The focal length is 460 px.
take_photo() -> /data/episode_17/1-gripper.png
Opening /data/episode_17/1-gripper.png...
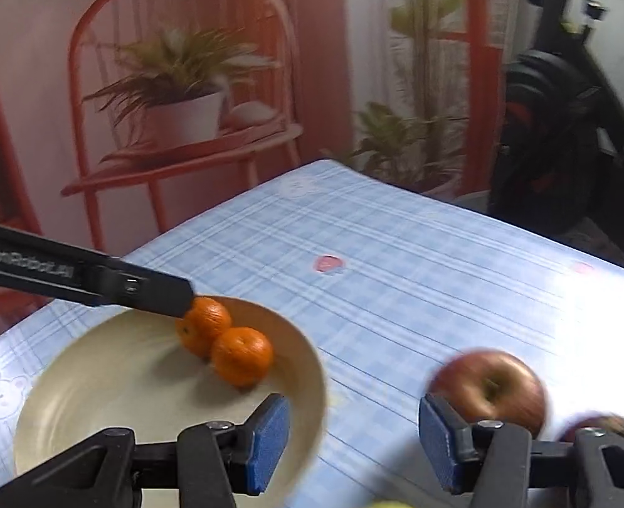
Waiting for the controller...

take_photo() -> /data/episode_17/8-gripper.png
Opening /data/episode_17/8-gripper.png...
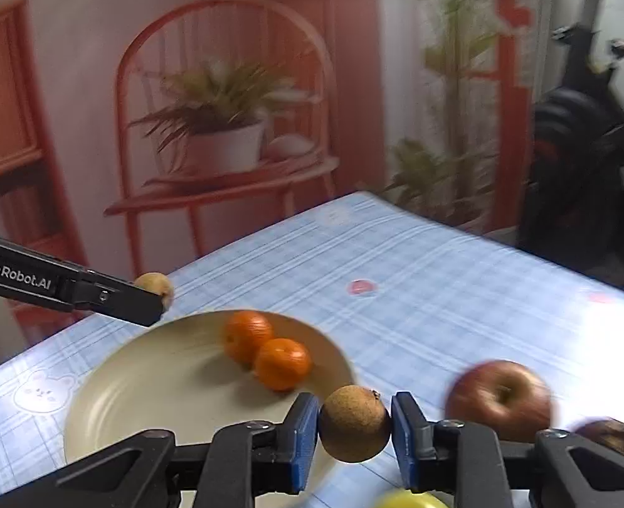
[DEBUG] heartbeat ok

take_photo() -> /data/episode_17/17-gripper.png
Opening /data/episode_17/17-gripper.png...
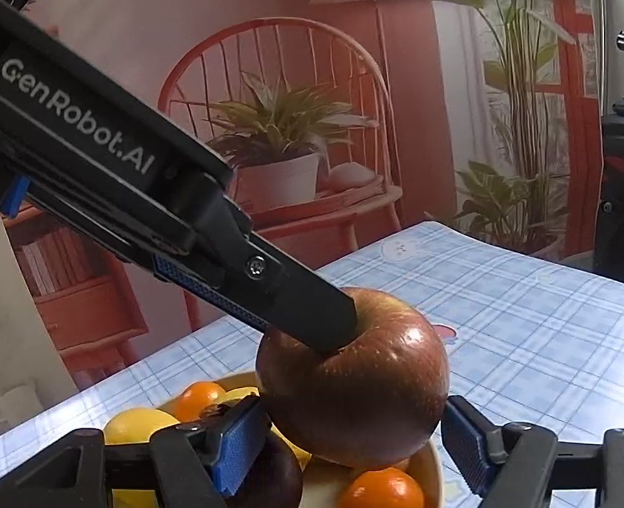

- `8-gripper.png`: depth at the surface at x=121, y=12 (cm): 69.4
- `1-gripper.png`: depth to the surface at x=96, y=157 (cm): 76.8
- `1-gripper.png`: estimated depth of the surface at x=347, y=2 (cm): 80.7
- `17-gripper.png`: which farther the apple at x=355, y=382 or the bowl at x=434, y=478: bowl
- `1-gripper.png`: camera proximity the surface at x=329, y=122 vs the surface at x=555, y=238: surface at x=329, y=122
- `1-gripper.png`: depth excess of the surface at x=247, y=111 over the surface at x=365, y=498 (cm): 63.3
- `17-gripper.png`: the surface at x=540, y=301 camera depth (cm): 36.1
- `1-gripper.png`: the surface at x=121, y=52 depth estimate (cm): 69.9
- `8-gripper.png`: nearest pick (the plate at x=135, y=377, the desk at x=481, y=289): plate
